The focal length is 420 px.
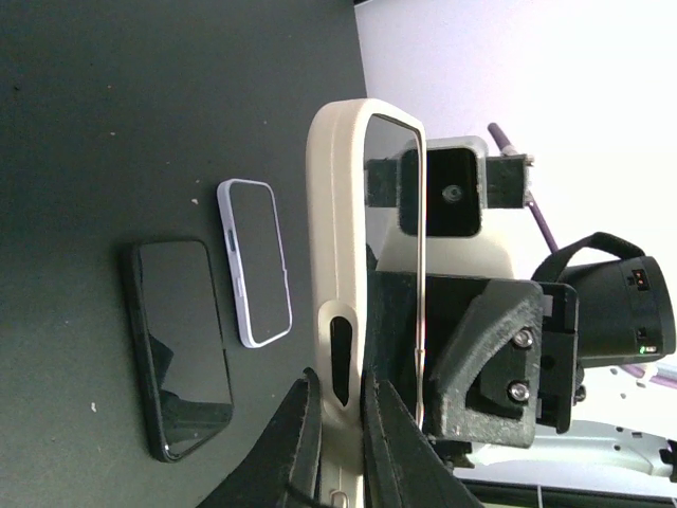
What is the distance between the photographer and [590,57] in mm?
701

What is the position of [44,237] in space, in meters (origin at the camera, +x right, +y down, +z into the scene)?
(-0.161, -0.011, 0.225)

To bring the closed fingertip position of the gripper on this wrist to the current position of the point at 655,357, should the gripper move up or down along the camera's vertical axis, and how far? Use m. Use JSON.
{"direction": "down", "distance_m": 0.021}

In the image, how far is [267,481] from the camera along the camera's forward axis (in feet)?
0.175

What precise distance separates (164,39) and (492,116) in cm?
61.9

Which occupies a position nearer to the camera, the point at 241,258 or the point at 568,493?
the point at 241,258

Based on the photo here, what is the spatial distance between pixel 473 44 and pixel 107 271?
0.768 m

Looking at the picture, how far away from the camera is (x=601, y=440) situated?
1.358 feet

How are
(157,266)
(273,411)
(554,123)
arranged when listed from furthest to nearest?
(554,123)
(273,411)
(157,266)

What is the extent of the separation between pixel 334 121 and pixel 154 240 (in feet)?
0.785

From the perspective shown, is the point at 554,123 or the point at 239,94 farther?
the point at 554,123

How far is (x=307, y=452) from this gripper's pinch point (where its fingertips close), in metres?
0.030

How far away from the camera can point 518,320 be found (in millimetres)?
148

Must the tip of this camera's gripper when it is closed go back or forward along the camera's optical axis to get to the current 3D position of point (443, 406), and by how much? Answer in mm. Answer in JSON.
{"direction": "forward", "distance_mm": 18}

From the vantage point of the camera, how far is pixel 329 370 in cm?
8.9

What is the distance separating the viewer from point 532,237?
75.0 cm

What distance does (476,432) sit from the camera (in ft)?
0.430

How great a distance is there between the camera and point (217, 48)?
1.256 feet

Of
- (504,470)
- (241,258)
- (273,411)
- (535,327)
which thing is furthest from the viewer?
(504,470)

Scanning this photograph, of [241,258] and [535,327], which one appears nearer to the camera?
[535,327]

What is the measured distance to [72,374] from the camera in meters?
0.230

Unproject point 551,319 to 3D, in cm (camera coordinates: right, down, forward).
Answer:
(9.3, 2.7, 18.2)

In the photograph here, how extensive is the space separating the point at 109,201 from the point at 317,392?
0.778 feet

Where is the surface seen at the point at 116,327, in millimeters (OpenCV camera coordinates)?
(-139, 44, 258)

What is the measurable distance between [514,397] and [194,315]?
22.9 centimetres

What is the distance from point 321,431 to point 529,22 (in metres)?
0.862

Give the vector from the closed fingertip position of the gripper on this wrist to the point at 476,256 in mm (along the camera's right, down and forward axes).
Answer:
(63, -33, 99)
